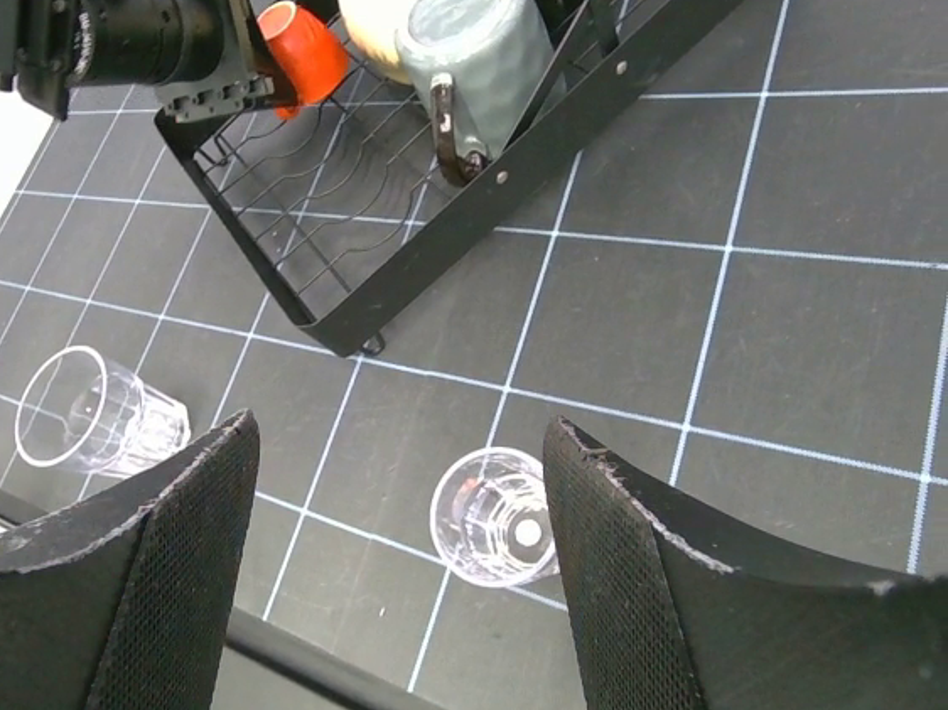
Question: how far ahead of the gripper tips is the red-orange cup along its axis
I need it in millimeters. Roughly is fine.
Answer: 389

Question: how far ahead of the gripper tips is the rack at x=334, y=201 along its axis
I need it in millimeters. Roughly is fine.
Answer: 342

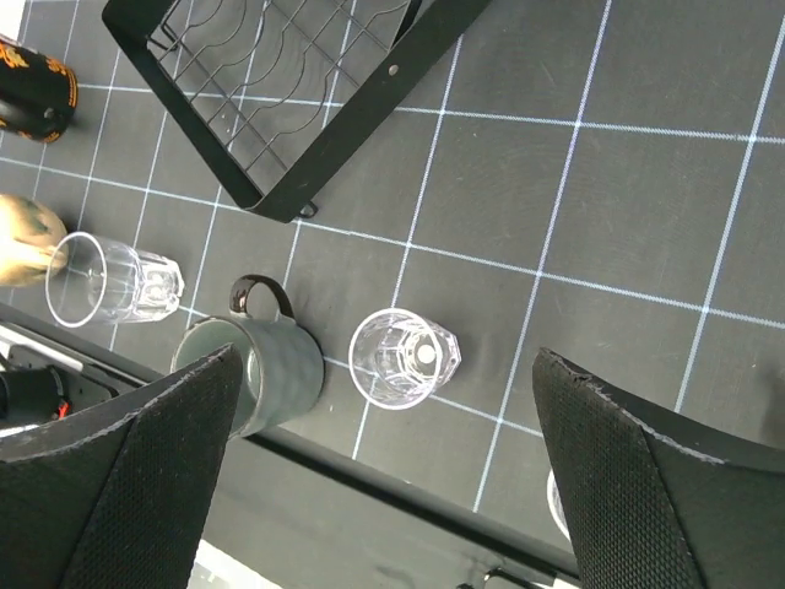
Question: how far ahead of the gripper tips is the dish rack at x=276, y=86 along its axis
I need it in millimeters. Roughly is fine.
Answer: 355

Question: how far ahead of the gripper tips is the grey handled mug along its axis
I need it in millimeters. Roughly is fine.
Answer: 109

